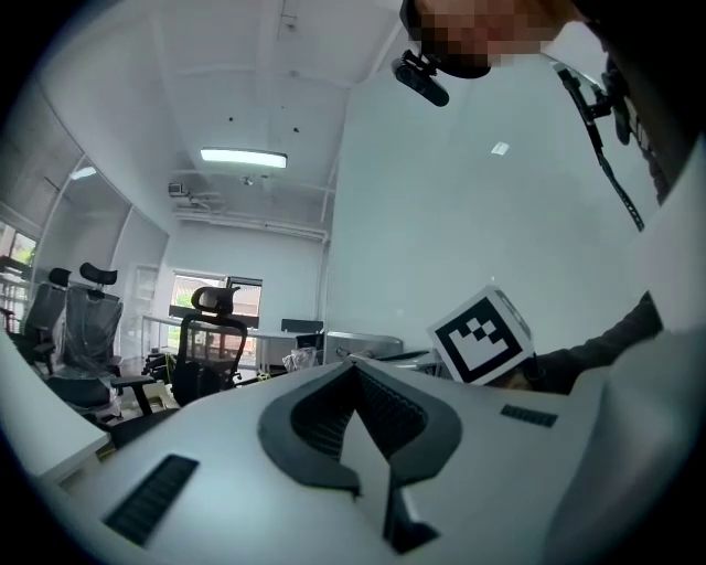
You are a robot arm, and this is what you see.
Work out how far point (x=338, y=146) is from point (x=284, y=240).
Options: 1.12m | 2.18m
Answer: 2.18m
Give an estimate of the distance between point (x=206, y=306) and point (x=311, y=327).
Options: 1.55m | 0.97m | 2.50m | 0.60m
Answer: 2.50m
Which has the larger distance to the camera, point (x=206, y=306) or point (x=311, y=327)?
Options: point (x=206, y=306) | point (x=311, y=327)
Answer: point (x=311, y=327)
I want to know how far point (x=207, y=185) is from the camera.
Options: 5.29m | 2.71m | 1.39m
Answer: 2.71m
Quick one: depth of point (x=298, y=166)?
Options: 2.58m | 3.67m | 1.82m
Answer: 2.58m
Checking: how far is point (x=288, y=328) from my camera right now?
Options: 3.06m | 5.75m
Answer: 3.06m
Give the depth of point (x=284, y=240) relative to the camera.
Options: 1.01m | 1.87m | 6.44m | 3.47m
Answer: 3.47m
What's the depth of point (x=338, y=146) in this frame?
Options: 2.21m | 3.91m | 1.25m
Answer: 2.21m
